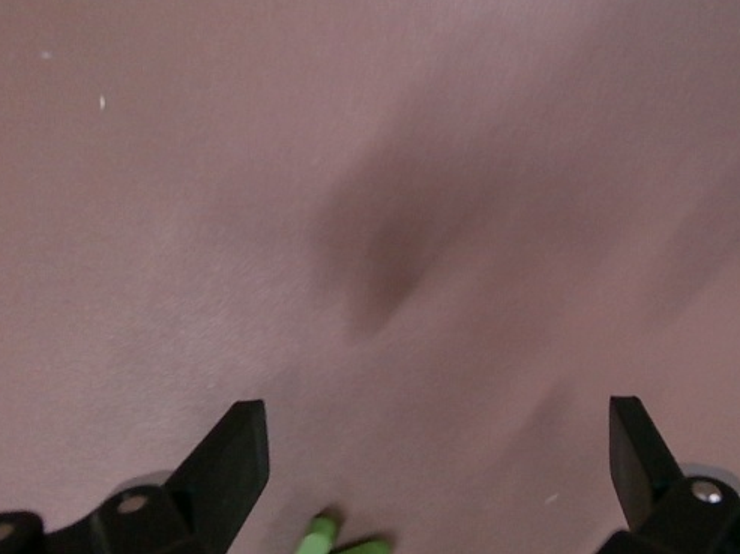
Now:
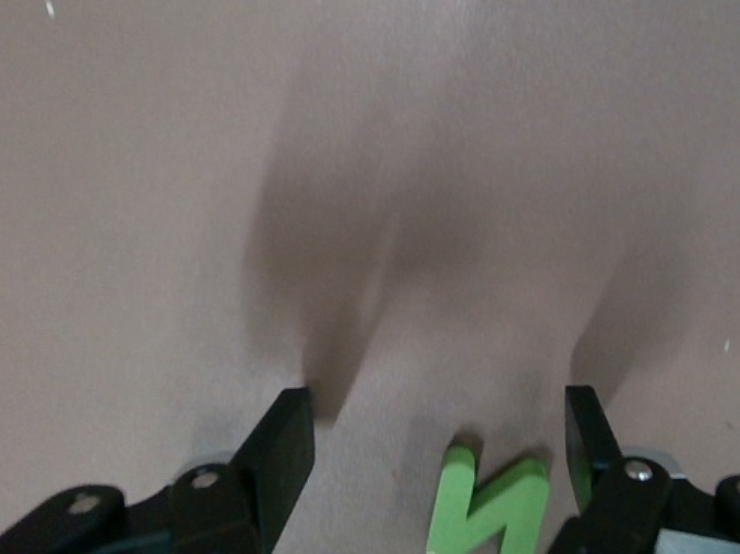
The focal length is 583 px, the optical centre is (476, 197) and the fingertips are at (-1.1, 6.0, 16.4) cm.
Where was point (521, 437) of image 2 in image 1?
[376, 522]
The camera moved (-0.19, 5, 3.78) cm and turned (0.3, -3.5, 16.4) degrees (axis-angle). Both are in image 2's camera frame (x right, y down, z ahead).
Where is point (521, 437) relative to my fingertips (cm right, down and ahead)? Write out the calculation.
Match in image 1: (376, 522)
Lens distortion: small
With the camera's turn undone = (376, 522) rotated by (-0.3, 3.5, -16.4) degrees = (507, 535)
Parallax in y = 535 - 437 = 98 px
Pixels from centre = 535 - 197 = 338 px
Depth = (focal length * move down - pixels from centre * move ahead) / parallax = (583 * 5 - 338 * 3.78) / 98 = (2915 - 1277.64) / 98 = 1637.36 / 98 = 16.7 cm
Right of the camera = (x - centre x) * depth / focal length = (521 - 476) * 16.7 / 583 = 1.3 cm
Down from the camera = (y - centre y) * depth / focal length = (437 - 197) * 16.7 / 583 = 6.9 cm
Offset = (right, down, depth) - fingertips = (1.3, 6.9, 16.7) - (-1.1, 6.0, 16.4) = (2.4, 0.9, 0.3) cm
Between the fingers? maybe
